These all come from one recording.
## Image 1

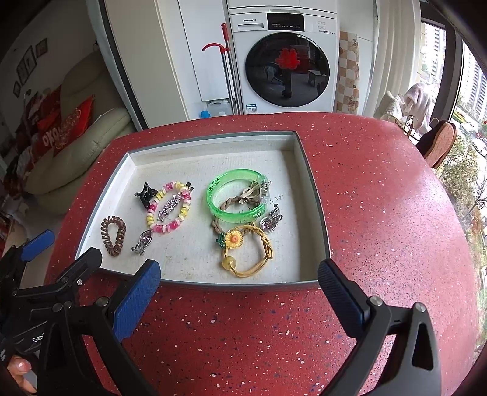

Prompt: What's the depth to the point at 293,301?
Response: 15.5 cm

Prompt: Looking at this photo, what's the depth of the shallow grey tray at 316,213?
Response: 17.3 cm

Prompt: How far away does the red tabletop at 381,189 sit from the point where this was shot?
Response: 21.3 cm

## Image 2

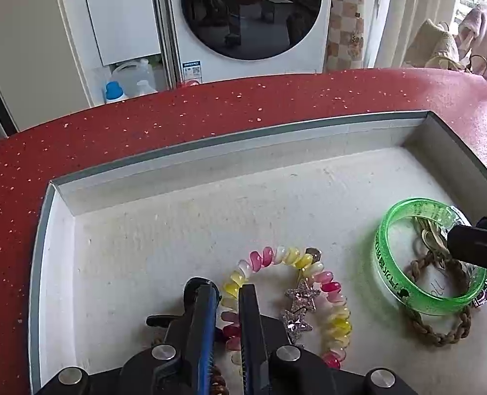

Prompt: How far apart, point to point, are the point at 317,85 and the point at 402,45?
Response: 93.2 cm

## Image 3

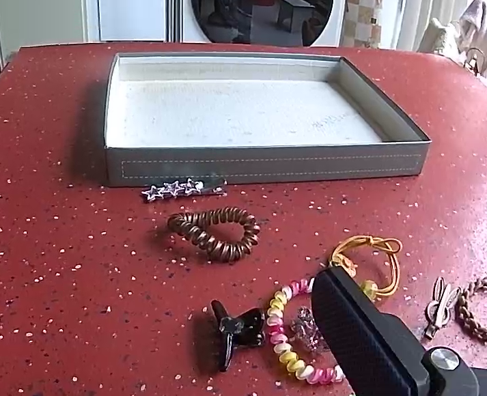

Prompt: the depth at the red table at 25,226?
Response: 27.3 cm

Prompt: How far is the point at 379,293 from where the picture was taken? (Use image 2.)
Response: 14.7 cm

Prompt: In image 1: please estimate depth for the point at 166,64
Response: 62.3 cm

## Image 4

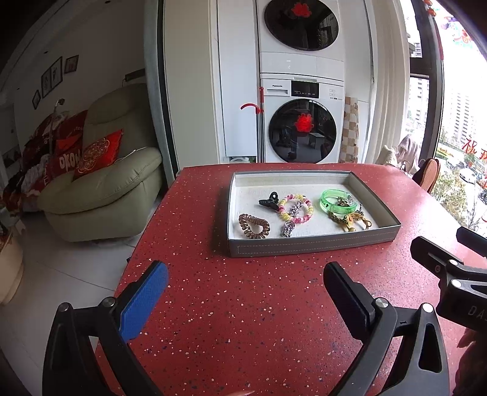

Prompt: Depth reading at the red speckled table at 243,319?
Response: 18.3 cm

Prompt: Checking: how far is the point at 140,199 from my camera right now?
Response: 84.3 cm

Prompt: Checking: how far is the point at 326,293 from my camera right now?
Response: 20.2 cm

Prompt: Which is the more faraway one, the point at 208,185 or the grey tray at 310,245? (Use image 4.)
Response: the point at 208,185

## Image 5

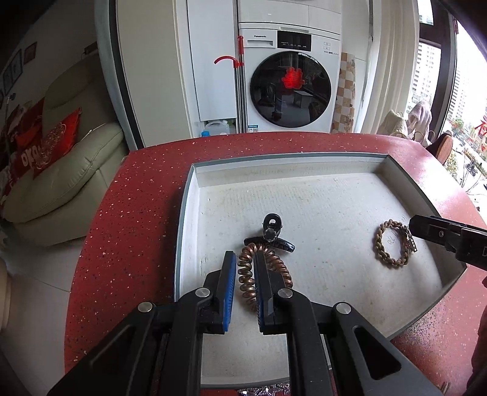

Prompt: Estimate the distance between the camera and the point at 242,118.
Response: 92.7 cm

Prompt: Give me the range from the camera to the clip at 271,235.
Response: 15.6 cm

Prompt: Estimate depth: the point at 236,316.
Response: 12.7 cm

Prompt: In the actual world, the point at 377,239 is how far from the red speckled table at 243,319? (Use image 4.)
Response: 23.7 cm

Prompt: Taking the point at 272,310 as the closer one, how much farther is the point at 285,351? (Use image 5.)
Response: 3.4 cm

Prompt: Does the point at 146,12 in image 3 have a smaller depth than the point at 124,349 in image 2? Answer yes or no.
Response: no

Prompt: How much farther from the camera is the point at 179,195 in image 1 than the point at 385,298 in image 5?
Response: 11.3 cm

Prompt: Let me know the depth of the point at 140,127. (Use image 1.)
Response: 92.6 cm

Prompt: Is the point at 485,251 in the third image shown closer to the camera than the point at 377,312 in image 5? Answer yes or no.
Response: no

